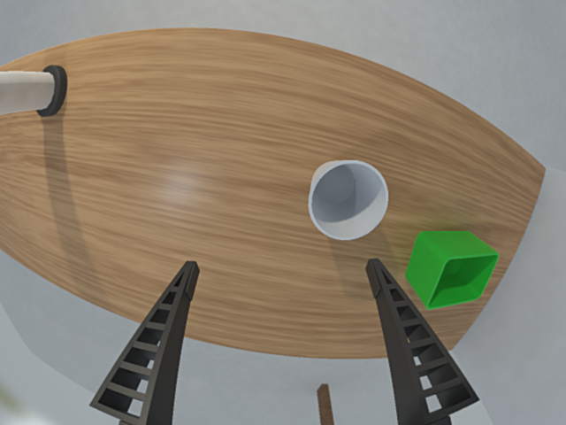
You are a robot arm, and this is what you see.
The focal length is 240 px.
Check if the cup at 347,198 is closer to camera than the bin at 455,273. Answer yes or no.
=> yes
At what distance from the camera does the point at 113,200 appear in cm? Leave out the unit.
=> 30.2
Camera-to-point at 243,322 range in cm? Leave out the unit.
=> 38.5
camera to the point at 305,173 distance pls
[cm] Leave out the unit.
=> 29.3
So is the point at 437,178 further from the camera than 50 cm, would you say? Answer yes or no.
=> no
